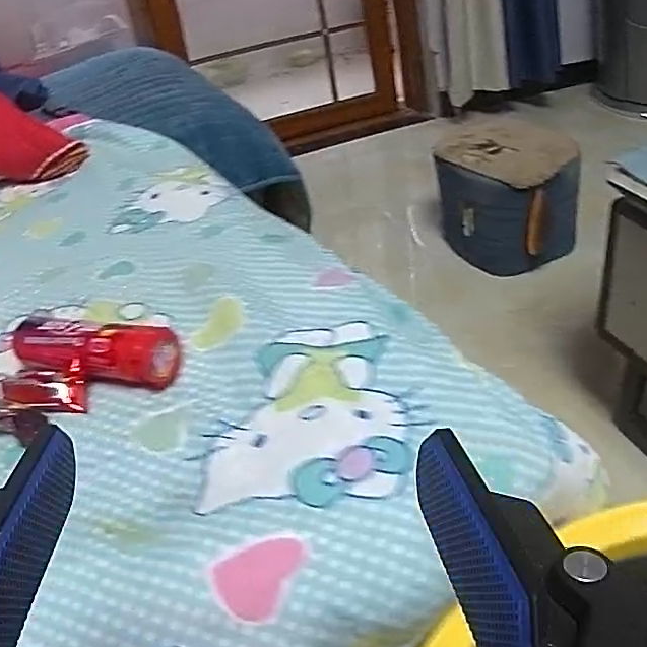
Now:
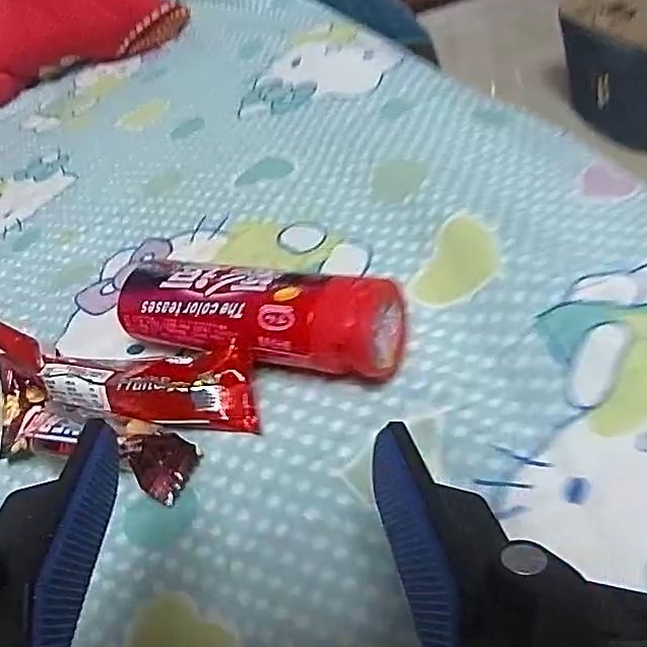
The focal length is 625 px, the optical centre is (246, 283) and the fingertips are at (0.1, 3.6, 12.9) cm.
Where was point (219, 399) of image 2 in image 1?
[64, 393]
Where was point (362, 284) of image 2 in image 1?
[151, 329]
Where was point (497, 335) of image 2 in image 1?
[232, 363]
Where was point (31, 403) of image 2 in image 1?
out of view
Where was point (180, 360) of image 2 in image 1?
[45, 372]
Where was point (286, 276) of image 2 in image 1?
[110, 324]
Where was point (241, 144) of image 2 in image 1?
[106, 252]
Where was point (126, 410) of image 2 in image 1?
[11, 397]
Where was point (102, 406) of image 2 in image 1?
out of view
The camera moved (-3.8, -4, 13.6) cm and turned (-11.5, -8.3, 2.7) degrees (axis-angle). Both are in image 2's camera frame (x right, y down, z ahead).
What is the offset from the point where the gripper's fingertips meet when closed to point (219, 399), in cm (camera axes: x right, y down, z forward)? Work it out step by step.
Match in image 1: (64, 393)
Lens distortion: small
Without the rotation = (64, 393) rotated by (11.5, 8.3, -2.7) degrees = (163, 271)
Disparity in y = 271 - 399 = -128 px
Pixels from centre = 271 - 283 = -12 px
Depth = (focal length * move down - pixels from centre * move ahead) / disparity = (625 * (-4) - (-12) * 13.6) / (-128) = (-2500 - (-163.2)) / (-128) = -2336.8 / (-128) = 18.3 cm
Right of the camera = (x - centre x) * depth / focal length = (219 - 246) * 18.3 / 625 = -0.8 cm
Down from the camera = (y - centre y) * depth / focal length = (399 - 283) * 18.3 / 625 = 3.4 cm
Offset = (right, down, depth) - fingertips = (-0.8, 3.4, 18.3) - (0.1, 3.6, 12.9) = (-0.9, -0.2, 5.4) cm
Would the fingertips close on that exact spot? no
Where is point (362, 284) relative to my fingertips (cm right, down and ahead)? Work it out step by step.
Match in image 1: (151, 329)
Lens distortion: small
Without the rotation = (151, 329) rotated by (11.5, 8.3, -2.7) degrees = (242, 205)
Disparity in x = 242 - 362 = -120 px
Pixels from centre = 242 - 246 = -4 px
Depth = (focal length * move right - pixels from centre * move ahead) / disparity = (625 * (-3.8) - (-4) * 13.6) / (-120) = (-2375 - (-54.4)) / (-120) = -2320.6 / (-120) = 19.3 cm
Right of the camera = (x - centre x) * depth / focal length = (362 - 246) * 19.3 / 625 = 3.6 cm
Down from the camera = (y - centre y) * depth / focal length = (284 - 283) * 19.3 / 625 = 0.0 cm
Offset = (right, down, depth) - fingertips = (3.6, 0.0, 19.3) - (0.1, 3.6, 12.9) = (3.5, -3.6, 6.4) cm
Would the fingertips close on that exact spot? no
